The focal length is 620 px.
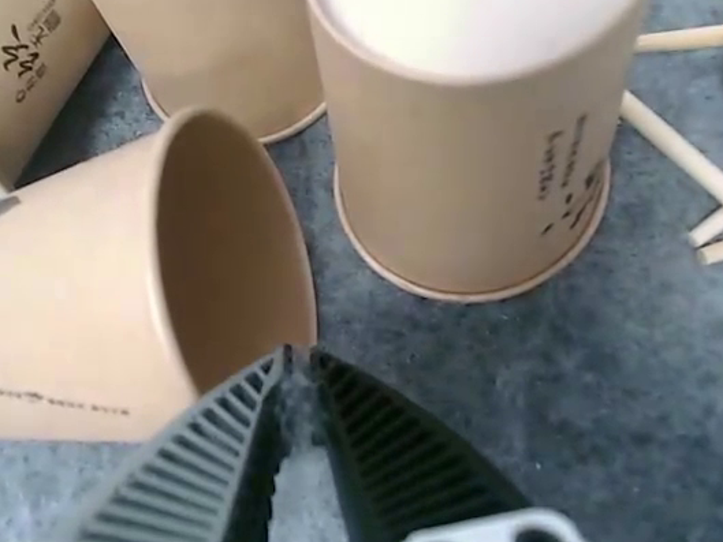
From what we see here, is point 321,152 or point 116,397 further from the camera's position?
point 321,152

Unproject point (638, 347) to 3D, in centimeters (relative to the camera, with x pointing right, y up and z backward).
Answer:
(6.2, -1.7, -14.2)

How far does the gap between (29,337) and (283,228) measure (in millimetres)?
61

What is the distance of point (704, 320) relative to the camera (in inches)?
5.58

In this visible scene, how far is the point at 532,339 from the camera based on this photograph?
0.145 meters

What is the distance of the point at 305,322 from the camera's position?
5.80 inches

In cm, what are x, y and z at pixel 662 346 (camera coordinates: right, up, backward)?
(6.7, -1.7, -14.2)

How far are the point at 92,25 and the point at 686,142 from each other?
0.153 metres

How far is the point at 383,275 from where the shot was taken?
14.9cm

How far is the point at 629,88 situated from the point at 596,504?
3.85 inches

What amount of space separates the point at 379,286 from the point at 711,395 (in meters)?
0.076

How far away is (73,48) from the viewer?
0.519ft

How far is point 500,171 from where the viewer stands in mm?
98

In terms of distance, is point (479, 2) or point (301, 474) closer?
point (479, 2)

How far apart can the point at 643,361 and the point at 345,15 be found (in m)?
0.103

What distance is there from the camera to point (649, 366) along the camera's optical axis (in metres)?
0.141

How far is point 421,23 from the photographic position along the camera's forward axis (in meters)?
0.081

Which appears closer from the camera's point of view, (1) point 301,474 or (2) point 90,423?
(2) point 90,423

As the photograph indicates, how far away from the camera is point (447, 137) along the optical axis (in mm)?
89

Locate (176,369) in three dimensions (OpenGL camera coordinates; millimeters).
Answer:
(-27, -14, -91)
